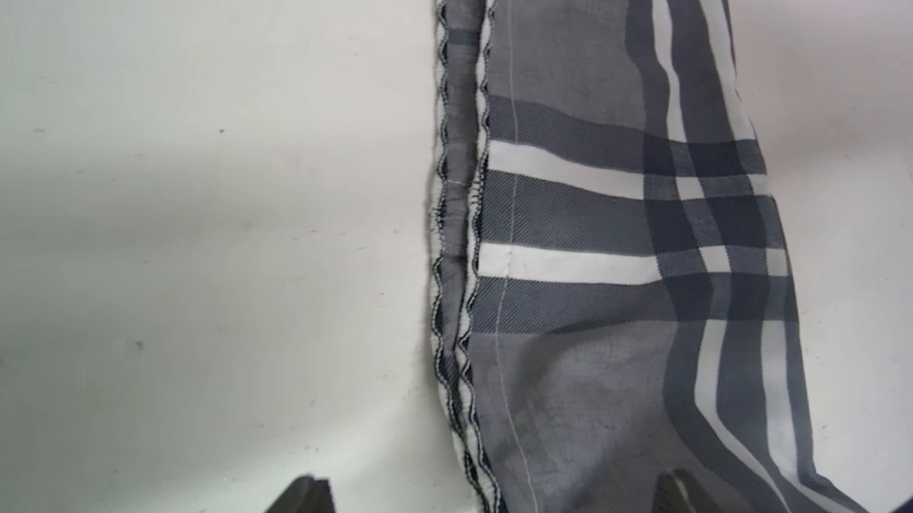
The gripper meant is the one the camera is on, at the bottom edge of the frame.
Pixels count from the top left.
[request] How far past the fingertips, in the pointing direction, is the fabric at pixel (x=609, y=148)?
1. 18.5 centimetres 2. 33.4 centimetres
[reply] 1.
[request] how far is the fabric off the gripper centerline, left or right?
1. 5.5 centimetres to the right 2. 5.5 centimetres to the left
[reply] 1.
